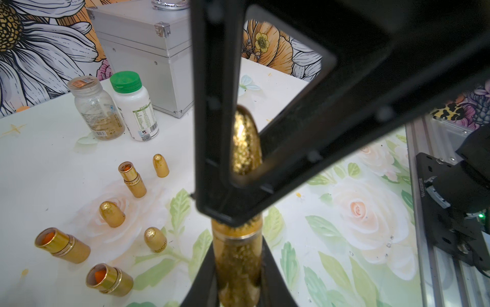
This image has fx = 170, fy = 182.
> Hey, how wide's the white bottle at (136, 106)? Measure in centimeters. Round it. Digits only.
5
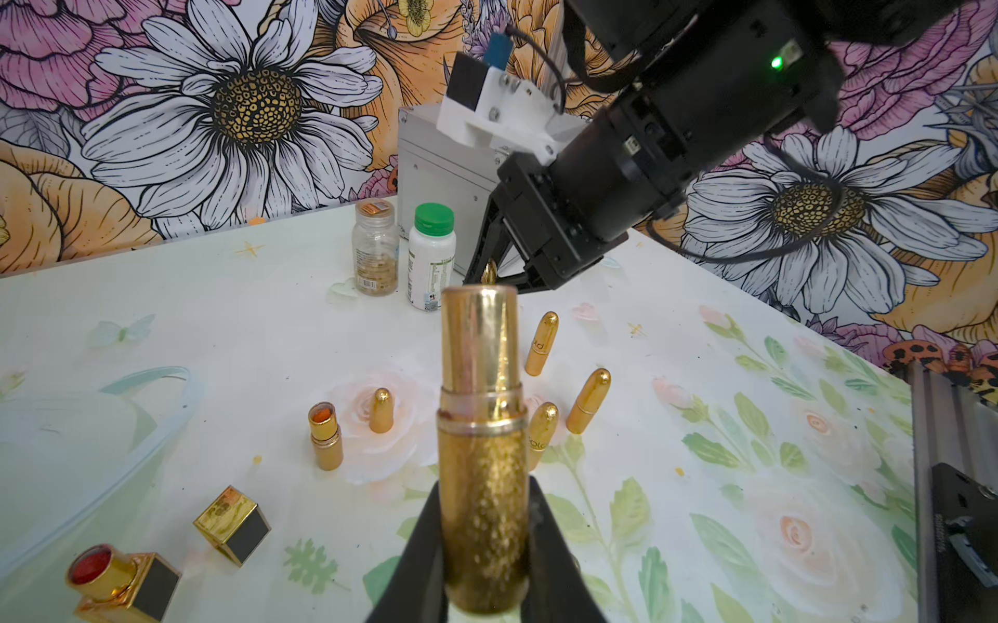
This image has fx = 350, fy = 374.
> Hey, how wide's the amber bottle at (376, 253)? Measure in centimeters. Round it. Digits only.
5
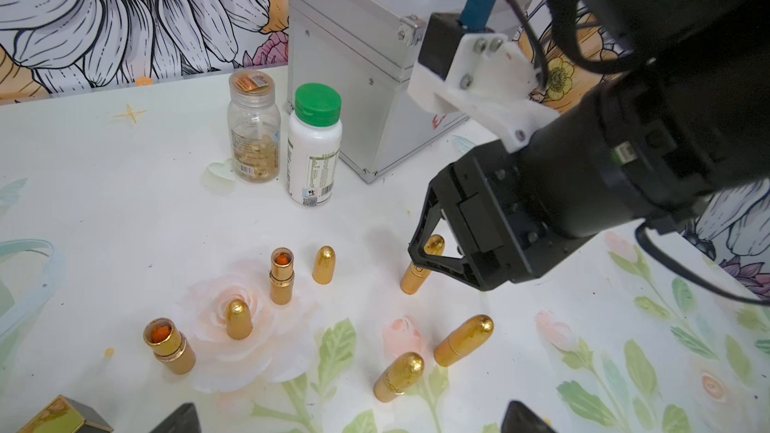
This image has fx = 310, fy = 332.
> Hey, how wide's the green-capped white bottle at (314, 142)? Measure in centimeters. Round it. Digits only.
5
